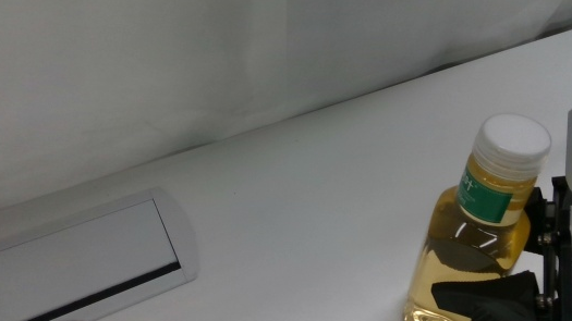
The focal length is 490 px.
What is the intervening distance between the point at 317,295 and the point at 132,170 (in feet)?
0.77

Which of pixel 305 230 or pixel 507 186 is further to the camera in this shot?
pixel 305 230

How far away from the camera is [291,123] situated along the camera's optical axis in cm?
56.5

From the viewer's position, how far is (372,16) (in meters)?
0.53

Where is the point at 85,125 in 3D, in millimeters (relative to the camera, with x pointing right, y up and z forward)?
(-181, 32, 456)

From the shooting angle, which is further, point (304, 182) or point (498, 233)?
point (304, 182)

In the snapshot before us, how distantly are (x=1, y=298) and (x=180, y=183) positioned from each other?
0.18m

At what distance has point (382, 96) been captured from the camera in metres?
0.58

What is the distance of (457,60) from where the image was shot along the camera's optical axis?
2.182 feet

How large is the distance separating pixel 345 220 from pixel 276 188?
3.16 inches

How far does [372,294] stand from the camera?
42.5 centimetres

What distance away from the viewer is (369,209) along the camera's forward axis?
48.3 cm

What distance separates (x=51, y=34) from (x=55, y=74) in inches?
1.50

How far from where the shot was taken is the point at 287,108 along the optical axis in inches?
22.36

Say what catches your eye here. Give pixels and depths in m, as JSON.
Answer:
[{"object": "bottle", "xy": [479, 247], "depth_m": 0.277}, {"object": "panel", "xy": [72, 257], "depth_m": 0.462}]

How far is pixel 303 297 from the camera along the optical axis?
429mm

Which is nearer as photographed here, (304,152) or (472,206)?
(472,206)

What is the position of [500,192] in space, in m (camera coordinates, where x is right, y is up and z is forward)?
(0.111, -0.016, 0.251)
